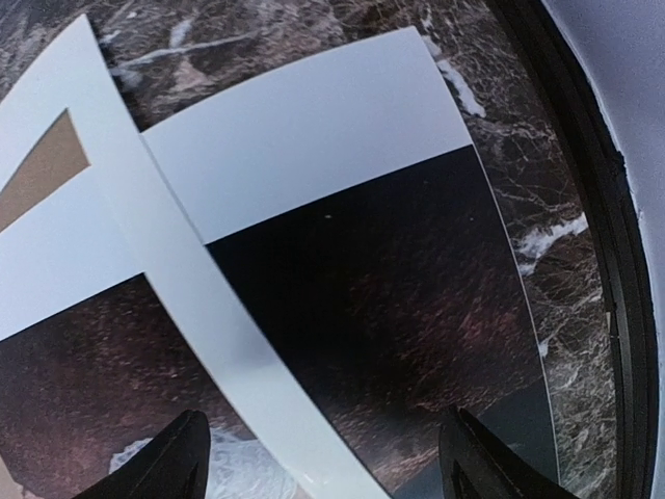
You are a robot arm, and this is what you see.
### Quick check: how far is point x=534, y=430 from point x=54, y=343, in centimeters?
20.8 cm

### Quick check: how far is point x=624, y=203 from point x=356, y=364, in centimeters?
12.6 cm

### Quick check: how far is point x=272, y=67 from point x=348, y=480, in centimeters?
15.7 cm

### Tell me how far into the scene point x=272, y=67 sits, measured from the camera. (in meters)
That's 0.118 m.

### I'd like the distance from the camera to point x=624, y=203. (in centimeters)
It's roughly 10.8 cm from the lens.

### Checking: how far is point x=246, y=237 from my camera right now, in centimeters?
11.8 cm from the camera.

